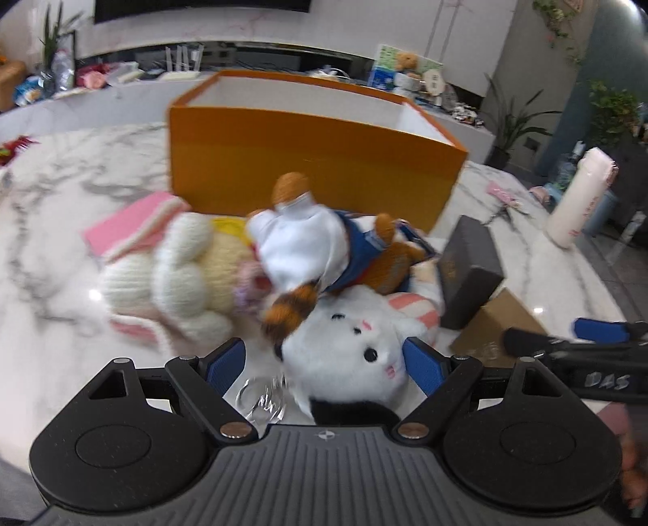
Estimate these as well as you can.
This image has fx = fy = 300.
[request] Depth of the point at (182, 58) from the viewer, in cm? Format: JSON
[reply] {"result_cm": 119.1}
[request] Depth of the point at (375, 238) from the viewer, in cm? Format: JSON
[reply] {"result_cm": 16.8}
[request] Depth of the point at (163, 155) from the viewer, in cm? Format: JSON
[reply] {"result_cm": 38.8}
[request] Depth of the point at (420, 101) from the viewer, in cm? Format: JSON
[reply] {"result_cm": 146.1}
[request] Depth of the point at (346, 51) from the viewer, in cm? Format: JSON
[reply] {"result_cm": 135.1}
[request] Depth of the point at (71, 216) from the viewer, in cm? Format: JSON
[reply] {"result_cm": 26.5}
